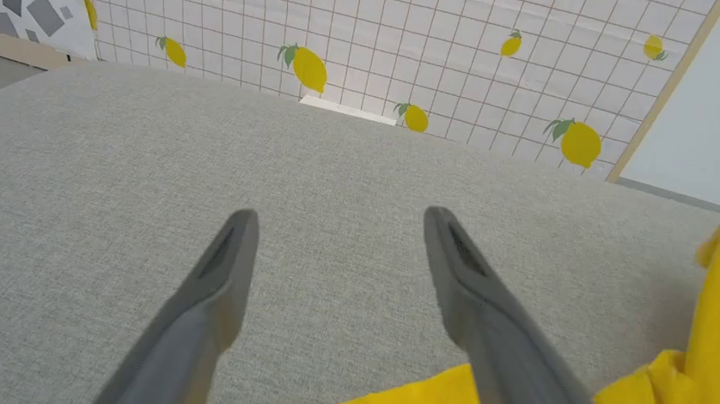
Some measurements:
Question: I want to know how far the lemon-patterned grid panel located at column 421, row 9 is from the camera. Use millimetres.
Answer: 786

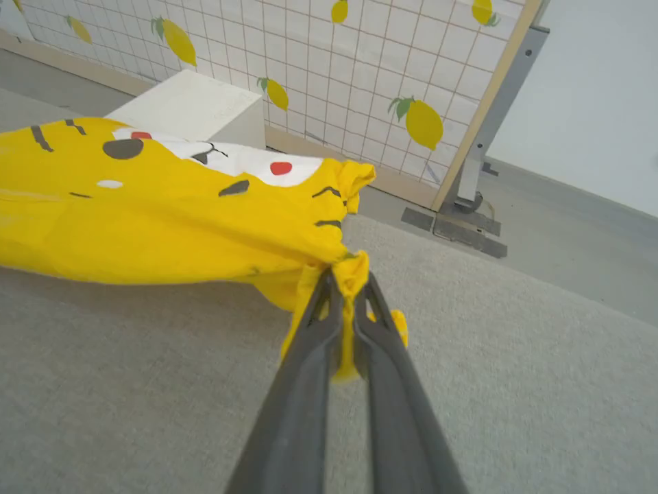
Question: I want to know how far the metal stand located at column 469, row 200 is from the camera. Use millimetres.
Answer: 743

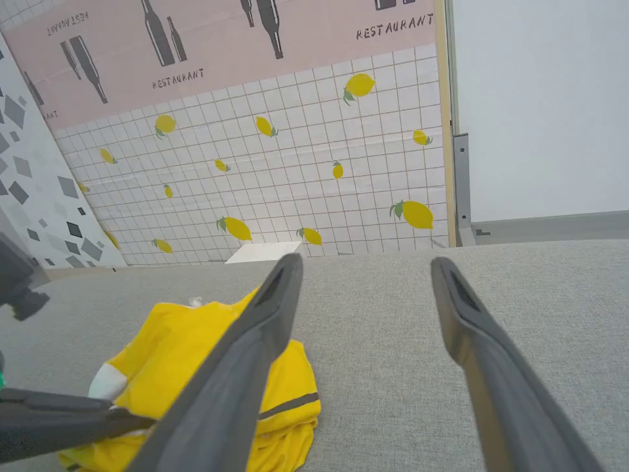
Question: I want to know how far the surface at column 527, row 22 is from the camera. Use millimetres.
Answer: 723

